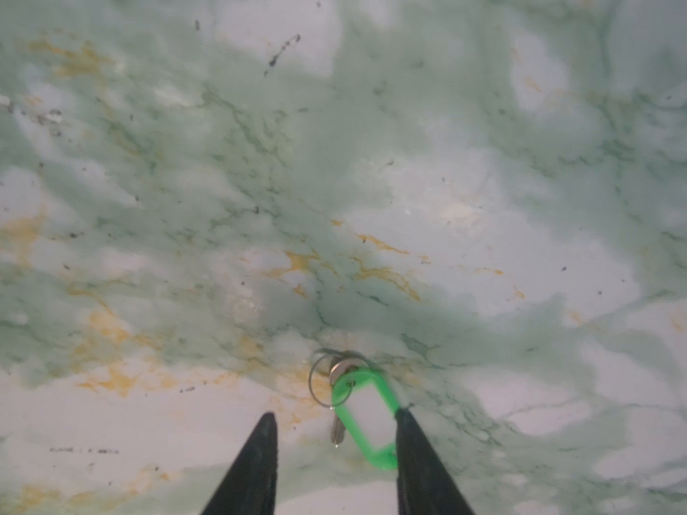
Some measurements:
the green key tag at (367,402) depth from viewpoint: 13 centimetres.
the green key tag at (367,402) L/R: Right.
